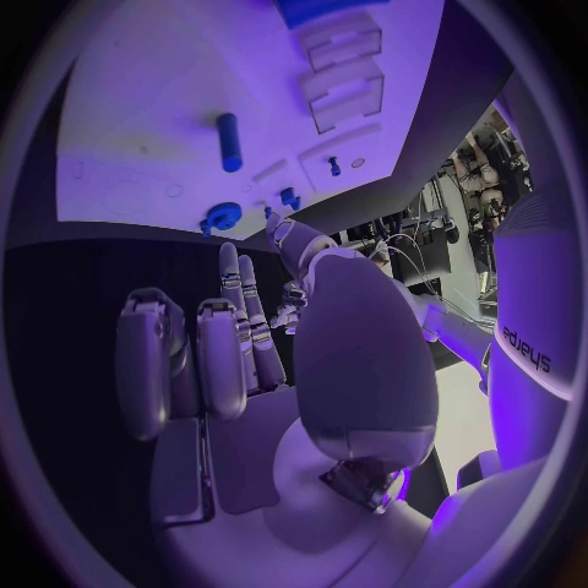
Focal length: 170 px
**Question:** ok so the surface at (303,196) and the surface at (186,188), which one is further away from the camera in this shot
**Answer:** surface at (303,196)

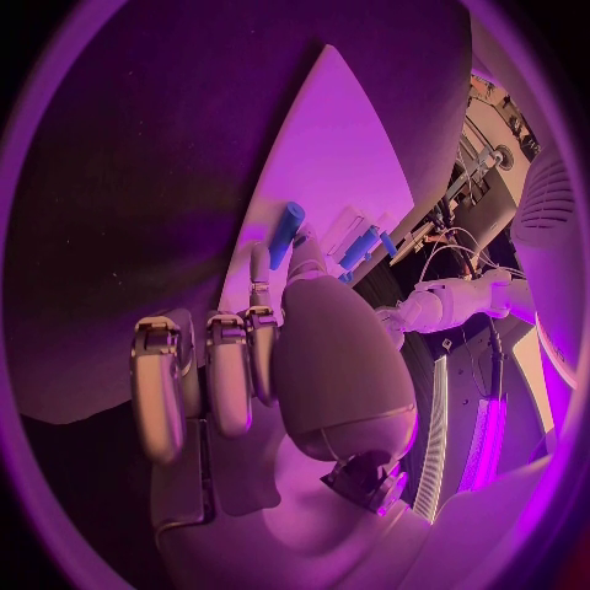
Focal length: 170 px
**Question:** ok so the surface at (397,183) and the surface at (247,228), which one is further away from the camera in this shot
**Answer:** surface at (397,183)

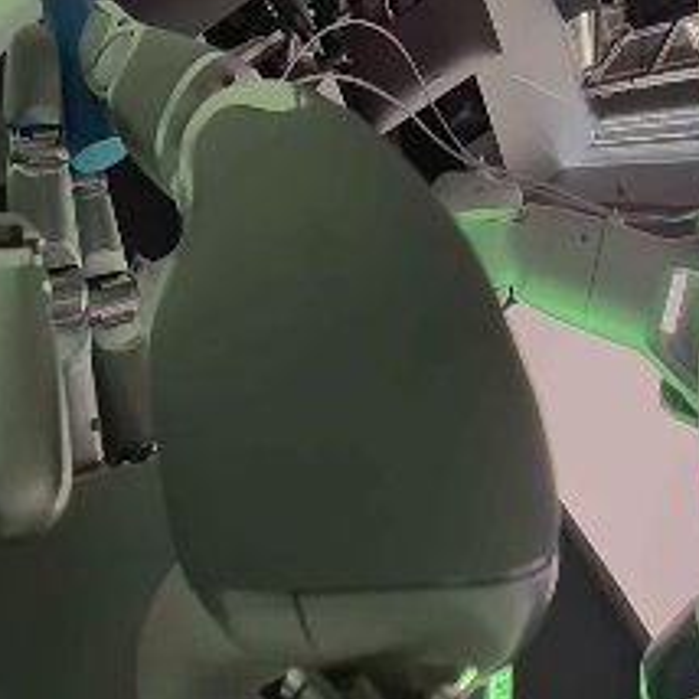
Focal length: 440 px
**Question:** ok so the surface at (419,8) and the surface at (517,266), which one is further away from the camera in this shot
**Answer:** surface at (419,8)

